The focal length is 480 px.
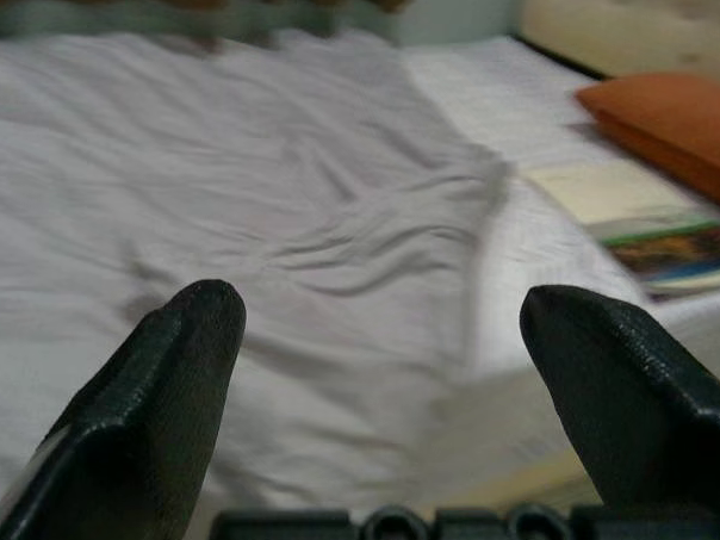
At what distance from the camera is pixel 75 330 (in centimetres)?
41.5

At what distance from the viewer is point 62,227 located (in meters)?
0.53

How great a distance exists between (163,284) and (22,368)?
13.2 centimetres

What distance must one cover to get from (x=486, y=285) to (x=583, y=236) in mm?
180

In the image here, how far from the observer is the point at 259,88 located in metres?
0.87

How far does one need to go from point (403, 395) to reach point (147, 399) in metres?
0.33

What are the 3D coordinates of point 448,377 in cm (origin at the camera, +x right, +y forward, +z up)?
(7.4, 40.2, -8.9)

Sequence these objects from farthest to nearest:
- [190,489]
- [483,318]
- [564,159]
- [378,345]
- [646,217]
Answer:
[564,159] > [646,217] > [483,318] > [378,345] > [190,489]

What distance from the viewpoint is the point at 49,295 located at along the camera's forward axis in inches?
17.52

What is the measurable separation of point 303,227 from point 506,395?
0.28 m

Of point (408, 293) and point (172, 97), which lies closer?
point (408, 293)

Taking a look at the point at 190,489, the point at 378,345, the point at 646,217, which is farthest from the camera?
the point at 646,217

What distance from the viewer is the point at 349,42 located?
3.476 feet

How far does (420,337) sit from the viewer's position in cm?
40.2

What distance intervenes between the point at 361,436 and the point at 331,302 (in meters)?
0.12

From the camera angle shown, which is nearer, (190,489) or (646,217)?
(190,489)

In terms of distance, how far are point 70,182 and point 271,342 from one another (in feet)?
1.34

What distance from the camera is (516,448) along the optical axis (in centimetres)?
54.5

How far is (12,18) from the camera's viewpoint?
91.7 cm

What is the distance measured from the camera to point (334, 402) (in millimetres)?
362

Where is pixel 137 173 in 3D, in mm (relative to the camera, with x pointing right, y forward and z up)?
(-296, 636, 129)

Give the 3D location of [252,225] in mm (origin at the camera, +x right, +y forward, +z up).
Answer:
(-126, 564, 52)

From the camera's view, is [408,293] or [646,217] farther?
[646,217]
